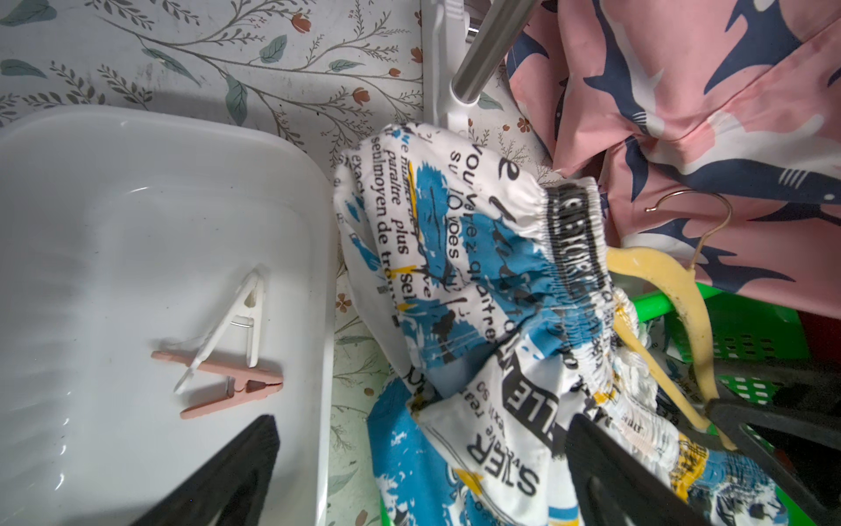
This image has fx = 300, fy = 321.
Query: After a forward step of 3.9 cm, would the gripper's fingertips sit short of the freed pink peg near 245,374? Return a boolean.
Result: true
Query: For reaching the freed white peg near 255,324, does the white tray near 136,183 go up or down in the picture?
Result: down
Query: Would you say the freed white peg near 255,324 is to the right of my fingertips? Return a boolean.
Result: false
Query: Is the freed pink peg near 245,374 currently positioned right of the claw? Return a boolean.
Result: false
